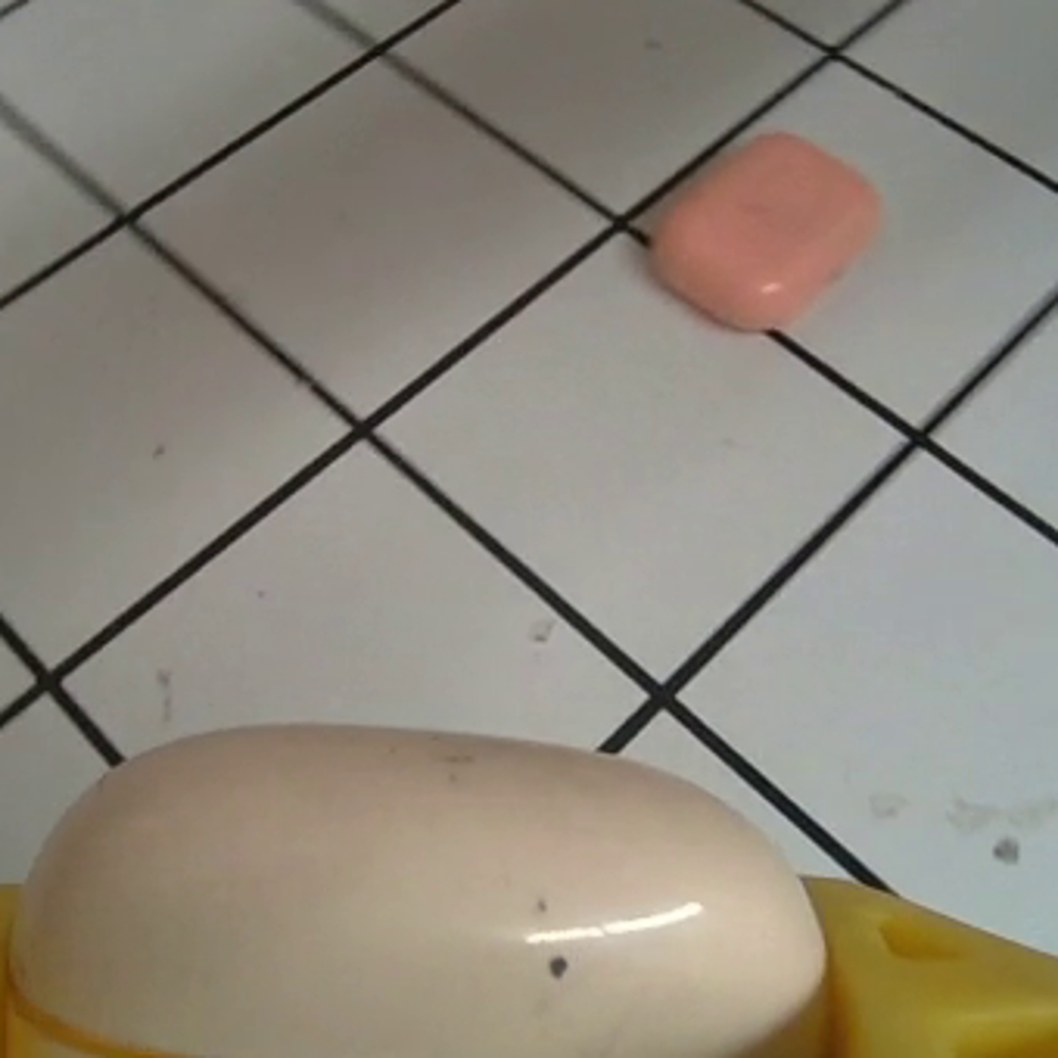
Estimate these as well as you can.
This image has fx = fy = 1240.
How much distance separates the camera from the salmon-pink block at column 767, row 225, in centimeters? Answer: About 32.0 cm.
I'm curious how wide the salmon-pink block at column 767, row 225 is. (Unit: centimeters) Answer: About 5.9 cm.
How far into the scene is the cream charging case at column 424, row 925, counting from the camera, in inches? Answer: About 2.7 in.
